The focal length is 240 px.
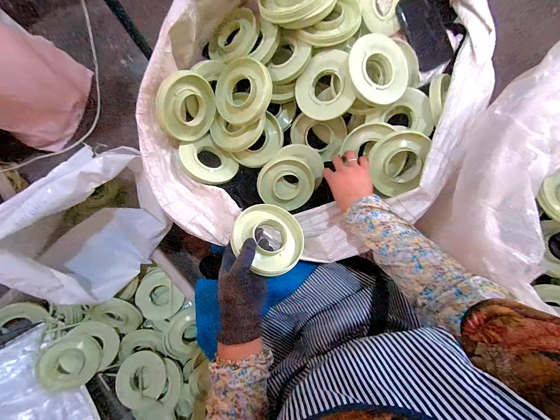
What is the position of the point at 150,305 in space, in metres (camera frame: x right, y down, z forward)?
(-0.380, 0.279, 0.702)

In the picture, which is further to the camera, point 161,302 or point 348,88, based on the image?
point 161,302

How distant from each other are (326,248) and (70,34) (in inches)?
69.44

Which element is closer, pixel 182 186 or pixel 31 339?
pixel 182 186

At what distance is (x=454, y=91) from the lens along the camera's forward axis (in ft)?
1.52

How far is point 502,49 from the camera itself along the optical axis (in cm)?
182.4

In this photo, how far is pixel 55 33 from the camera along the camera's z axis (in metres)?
1.23

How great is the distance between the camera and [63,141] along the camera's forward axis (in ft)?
3.20

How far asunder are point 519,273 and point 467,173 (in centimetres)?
16.8

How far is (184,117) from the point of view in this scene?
0.52 m

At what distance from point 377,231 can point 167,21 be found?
50.0 cm

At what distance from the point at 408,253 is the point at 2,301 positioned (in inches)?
38.87

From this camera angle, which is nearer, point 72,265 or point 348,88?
point 348,88

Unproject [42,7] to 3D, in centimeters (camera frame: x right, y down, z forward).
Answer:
(-113.5, -96.9, 114.5)

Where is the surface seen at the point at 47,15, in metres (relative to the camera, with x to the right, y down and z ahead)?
(-1.138, -0.953, 1.173)

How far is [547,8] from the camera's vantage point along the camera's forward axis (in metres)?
1.45

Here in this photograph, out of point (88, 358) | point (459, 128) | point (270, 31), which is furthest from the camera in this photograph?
point (88, 358)

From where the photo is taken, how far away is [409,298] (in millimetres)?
395

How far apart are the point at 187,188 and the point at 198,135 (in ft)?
0.41

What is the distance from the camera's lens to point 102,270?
0.65 metres

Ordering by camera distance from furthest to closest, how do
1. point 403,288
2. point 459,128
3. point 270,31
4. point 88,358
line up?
1. point 88,358
2. point 270,31
3. point 459,128
4. point 403,288

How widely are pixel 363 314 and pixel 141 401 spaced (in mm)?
629

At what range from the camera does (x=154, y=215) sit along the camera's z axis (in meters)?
0.58
